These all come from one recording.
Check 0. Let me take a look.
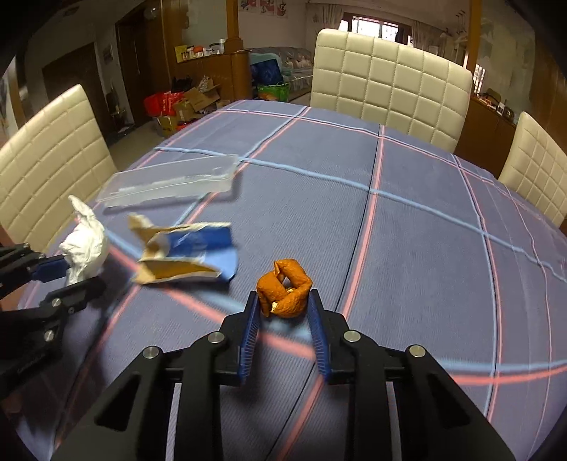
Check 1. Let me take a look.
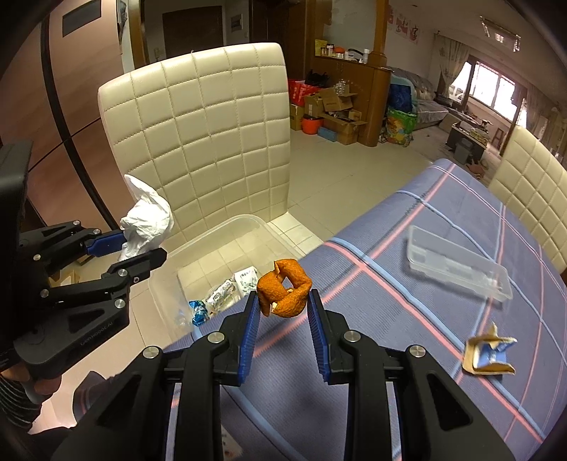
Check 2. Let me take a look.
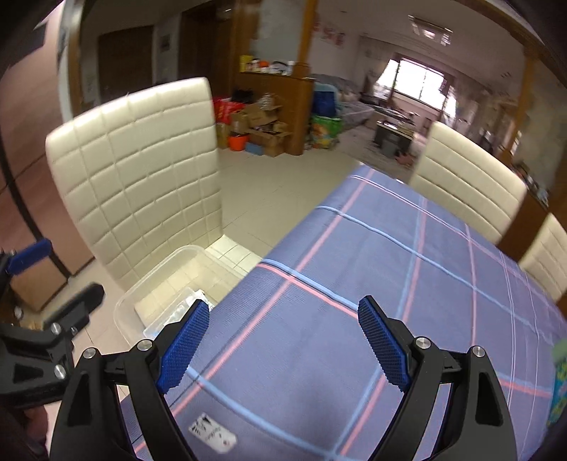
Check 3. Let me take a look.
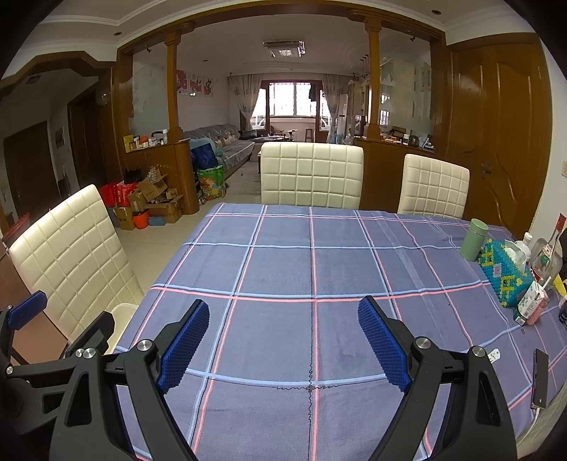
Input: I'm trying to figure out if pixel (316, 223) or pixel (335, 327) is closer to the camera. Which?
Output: Pixel (335, 327) is nearer.
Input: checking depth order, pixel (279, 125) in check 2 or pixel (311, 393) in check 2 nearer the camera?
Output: Pixel (311, 393) in check 2, it seems.
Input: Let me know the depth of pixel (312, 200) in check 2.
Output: It's about 170.6 cm away.
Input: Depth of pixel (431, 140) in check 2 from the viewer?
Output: Depth: 47.8 cm.
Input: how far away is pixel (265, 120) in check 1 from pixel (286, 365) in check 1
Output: Looks like 45.6 cm.
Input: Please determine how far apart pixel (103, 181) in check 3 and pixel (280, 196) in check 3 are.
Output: Somewhere around 269.7 cm.
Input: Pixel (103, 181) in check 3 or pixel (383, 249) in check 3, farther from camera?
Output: It's pixel (103, 181) in check 3.
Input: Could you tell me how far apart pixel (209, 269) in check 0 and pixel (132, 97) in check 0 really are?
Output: roughly 379.0 cm
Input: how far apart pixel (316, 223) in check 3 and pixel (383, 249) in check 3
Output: Around 21.0 cm.
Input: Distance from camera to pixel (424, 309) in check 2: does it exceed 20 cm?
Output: Yes.
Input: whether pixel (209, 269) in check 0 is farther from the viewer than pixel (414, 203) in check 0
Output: No.
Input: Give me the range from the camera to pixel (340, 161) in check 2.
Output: Around 229.3 cm.
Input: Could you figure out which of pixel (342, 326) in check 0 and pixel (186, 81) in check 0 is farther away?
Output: I think pixel (186, 81) in check 0.
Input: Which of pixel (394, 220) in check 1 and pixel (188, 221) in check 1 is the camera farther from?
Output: Pixel (188, 221) in check 1, I'd say.
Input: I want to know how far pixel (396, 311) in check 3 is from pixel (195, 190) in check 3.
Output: That's roughly 251.0 cm.
